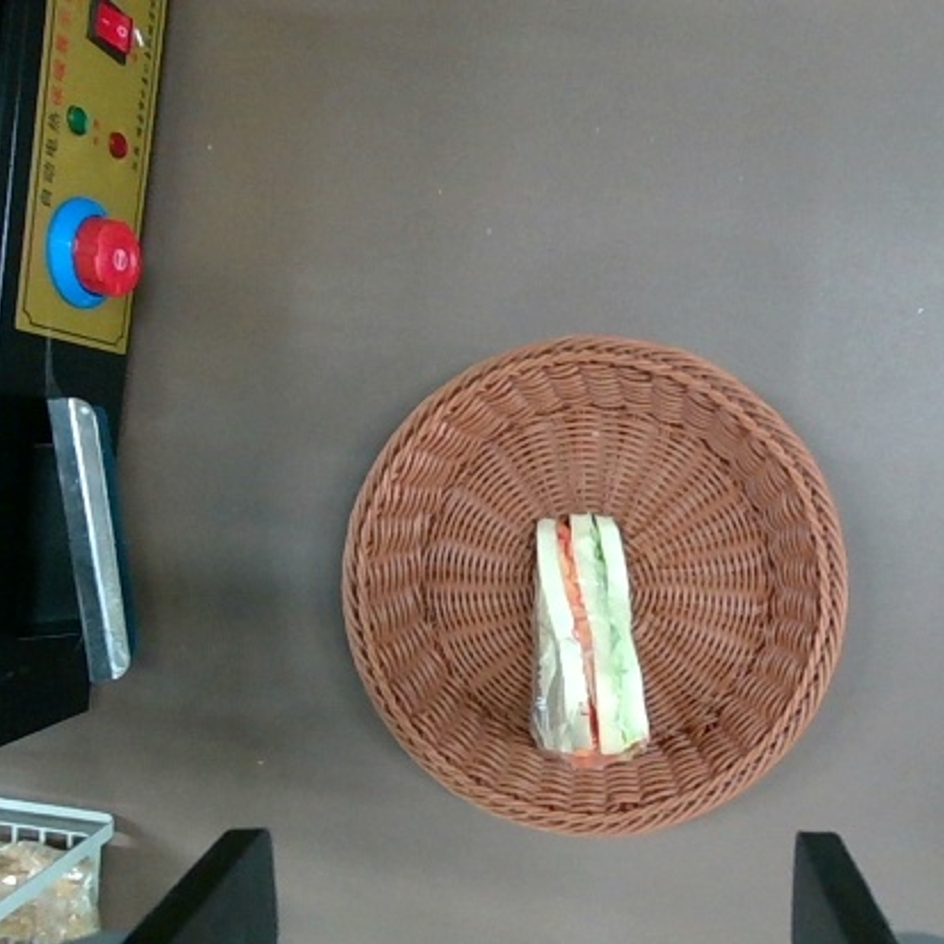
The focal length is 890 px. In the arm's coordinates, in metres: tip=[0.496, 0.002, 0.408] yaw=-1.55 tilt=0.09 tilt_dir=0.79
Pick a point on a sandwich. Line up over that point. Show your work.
Sandwich: at (590, 638)
Going straight down, the gripper lands at: (619, 590)
Error right in the picture ≈ -0.015 m
Error up in the picture ≈ -0.023 m
Picture right, in the arm's axes = (cos(yaw), sin(yaw)) = (cos(-1.55), sin(-1.55)) = (0.021, -1.000)
Picture up, in the arm's axes = (-sin(yaw), cos(yaw)) = (1.000, 0.021)
Move = error right * picture right + error up * picture up = -0.015 * (0.021, -1.000) + (-0.023) * (1.000, 0.021) = (-0.023, 0.015) m
Target = tip + move = (0.496, 0.002) + (-0.023, 0.015) = (0.473, 0.017) m
Length of the move = sqrt((-0.023)^2 + 0.015^2) = 0.027 m
Lined up already (within 0.02 m)? 0.027 >= 0.02, so no
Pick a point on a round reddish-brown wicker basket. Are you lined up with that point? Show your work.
Round reddish-brown wicker basket: at (421, 506)
Going straight down, the gripper lands at: (619, 590)
Error right in the picture ≈ -0.124 m
Error up in the picture ≈ 0.048 m
Picture right, in the arm's axes = (cos(yaw), sin(yaw)) = (cos(-1.55), sin(-1.55)) = (0.021, -1.000)
Picture up, in the arm's axes = (-sin(yaw), cos(yaw)) = (1.000, 0.021)
Move = error right * picture right + error up * picture up = -0.124 * (0.021, -1.000) + 0.048 * (1.000, 0.021) = (0.045, 0.125) m
Target = tip + move = (0.496, 0.002) + (0.045, 0.125) = (0.541, 0.127) m
Length of the move = sqrt(0.045^2 + 0.125^2) = 0.133 m
Lined up (within 0.02 m)? 0.133 >= 0.02, so no
